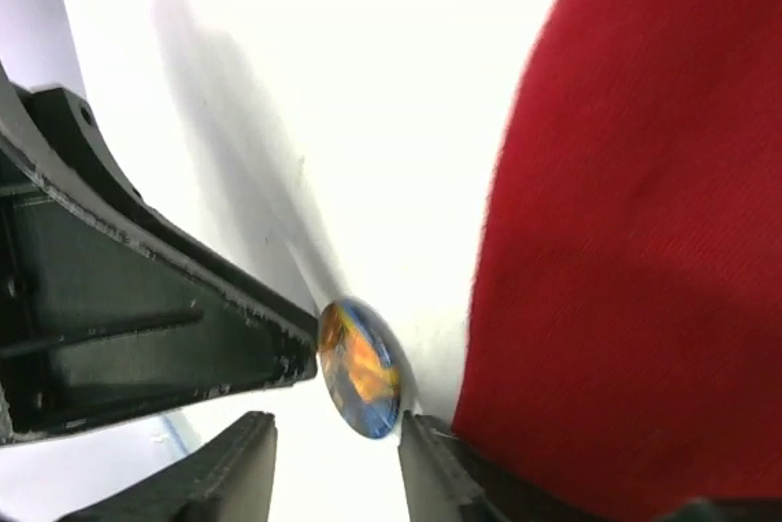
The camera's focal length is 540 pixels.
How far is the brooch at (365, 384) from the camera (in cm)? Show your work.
Real size ≈ 4.1 cm
Edges: (332, 302), (385, 435)
Size in pixels = √((385 - 332)² + (435 - 302)²) = 143 px
Distance from the camera = focal length · real size / size in pixels = 540 · 4.1 / 143 = 15.5 cm
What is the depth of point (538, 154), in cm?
7.8
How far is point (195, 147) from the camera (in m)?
0.210
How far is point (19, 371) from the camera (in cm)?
13.7
